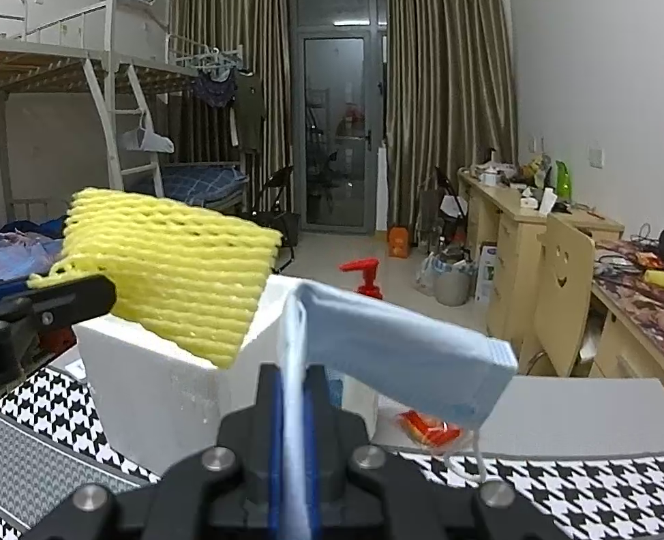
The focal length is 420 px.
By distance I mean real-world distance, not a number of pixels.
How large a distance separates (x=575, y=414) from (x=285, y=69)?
12.358ft

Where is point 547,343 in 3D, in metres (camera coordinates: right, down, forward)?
(0.685, 0.231, 1.185)

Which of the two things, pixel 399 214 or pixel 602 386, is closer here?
pixel 602 386

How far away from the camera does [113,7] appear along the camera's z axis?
158.8 centimetres

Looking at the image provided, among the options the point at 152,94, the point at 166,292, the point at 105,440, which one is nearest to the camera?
the point at 166,292

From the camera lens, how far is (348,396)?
388 millimetres

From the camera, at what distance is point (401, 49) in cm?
333.4

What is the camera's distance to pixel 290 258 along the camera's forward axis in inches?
132.84

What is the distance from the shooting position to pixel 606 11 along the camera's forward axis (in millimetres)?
1463

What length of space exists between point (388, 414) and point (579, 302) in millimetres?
770

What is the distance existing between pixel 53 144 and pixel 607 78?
11.371 ft

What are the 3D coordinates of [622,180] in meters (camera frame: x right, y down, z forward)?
(1.379, -0.412, 1.590)

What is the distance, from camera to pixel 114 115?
1.71 m

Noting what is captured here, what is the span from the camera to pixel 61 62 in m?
1.52

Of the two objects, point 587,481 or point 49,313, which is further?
point 587,481

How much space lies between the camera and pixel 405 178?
368.4 centimetres

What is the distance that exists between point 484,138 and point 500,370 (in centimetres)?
378.1

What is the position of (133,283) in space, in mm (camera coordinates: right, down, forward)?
(-88, 6, 172)

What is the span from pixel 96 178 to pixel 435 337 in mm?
3441

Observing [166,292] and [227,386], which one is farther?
[227,386]

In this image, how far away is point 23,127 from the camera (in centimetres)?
208.3

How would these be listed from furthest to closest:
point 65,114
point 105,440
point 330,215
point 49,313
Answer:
point 330,215 > point 65,114 > point 105,440 > point 49,313

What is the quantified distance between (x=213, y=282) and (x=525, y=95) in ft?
11.90
